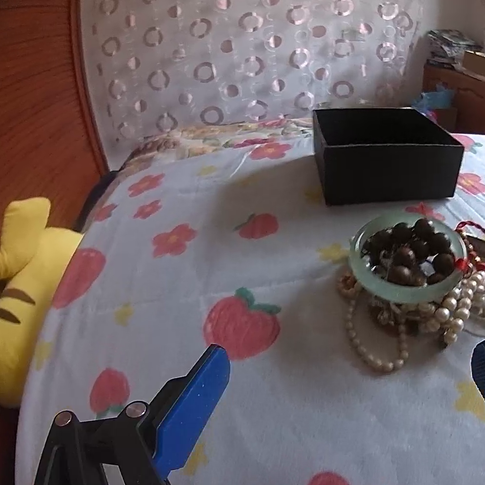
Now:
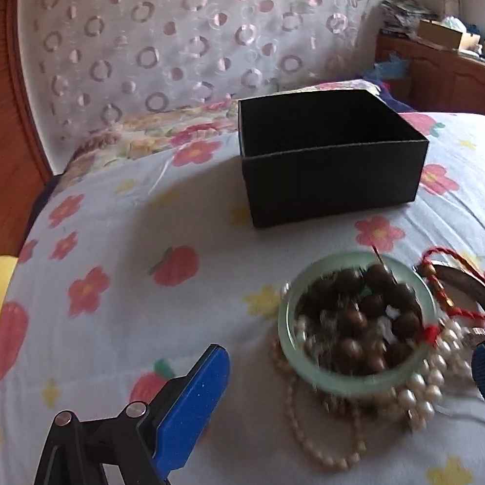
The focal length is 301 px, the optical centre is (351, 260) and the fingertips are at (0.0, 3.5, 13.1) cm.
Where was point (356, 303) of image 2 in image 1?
[407, 244]
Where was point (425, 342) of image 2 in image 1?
[457, 269]
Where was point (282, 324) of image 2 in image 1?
[353, 254]
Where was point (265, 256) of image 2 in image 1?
[335, 224]
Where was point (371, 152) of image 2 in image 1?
[420, 152]
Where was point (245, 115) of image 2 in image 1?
[318, 123]
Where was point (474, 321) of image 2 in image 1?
out of view
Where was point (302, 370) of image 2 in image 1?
[366, 284]
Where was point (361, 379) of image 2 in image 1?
[410, 288]
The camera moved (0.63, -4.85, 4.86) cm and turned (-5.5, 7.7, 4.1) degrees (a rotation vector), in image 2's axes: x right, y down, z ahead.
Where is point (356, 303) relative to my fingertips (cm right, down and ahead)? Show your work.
In image 1: (407, 244)
Lens distortion: small
Corrected for the turn = (407, 244) rotated by (5.5, -7.7, -4.1) degrees = (364, 213)
Shift in y = 213 - 303 = -90 px
Pixels from centre = 213 - 260 = -47 px
Depth = (focal length × move down - pixels from centre × move ahead) / shift = (301 × (-4.85) - (-47) × 4.86) / (-90) = (-1459.85 - (-228.42)) / (-90) = -1231.43 / (-90) = 13.7 cm
Right of the camera = (x - centre x) × depth / focal length = (356 - 351) × 13.7 / 301 = 0.2 cm
Down from the camera = (y - centre y) × depth / focal length = (303 - 260) × 13.7 / 301 = 2.0 cm
Offset = (right, down, depth) - fingertips = (0.2, 2.0, 13.7) - (0.0, 3.5, 13.1) = (0.2, -1.5, 0.6) cm
Between the fingers? maybe
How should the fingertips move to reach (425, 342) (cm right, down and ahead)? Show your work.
In image 1: (457, 269)
Lens distortion: small
Corrected for the turn = (457, 269) rotated by (5.5, -7.7, -4.1) degrees = (413, 234)
Shift in y = 234 - 342 = -108 px
Pixels from centre = 234 - 260 = -26 px
Depth = (focal length × move down - pixels from centre × move ahead) / shift = (301 × (-4.85) - (-26) × 4.86) / (-108) = (-1459.85 - (-126.36)) / (-108) = -1333.49 / (-108) = 12.3 cm
Right of the camera ≈ 3.2 cm
Down from the camera ≈ 3.5 cm
Offset = (right, down, depth) - fingertips = (3.2, 3.5, 12.3) - (0.0, 3.5, 13.1) = (3.2, 0.0, -0.8) cm
Between the fingers? maybe
